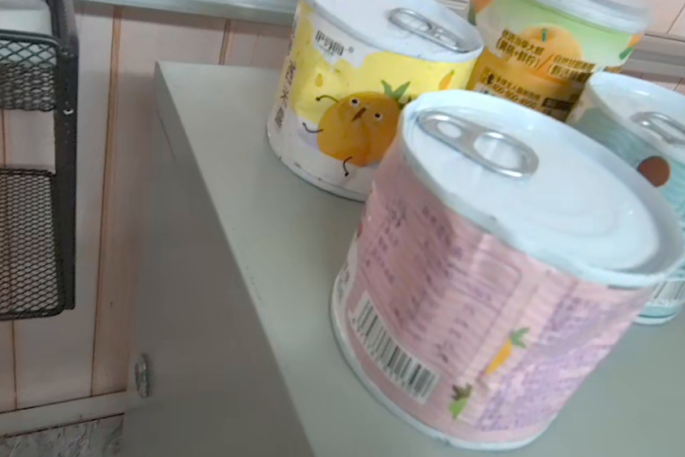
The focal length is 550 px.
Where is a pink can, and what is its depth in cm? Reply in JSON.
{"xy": [492, 272], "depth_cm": 12.0}
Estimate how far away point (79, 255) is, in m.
0.441
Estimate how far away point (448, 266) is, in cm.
12.6
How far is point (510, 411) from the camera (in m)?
0.139
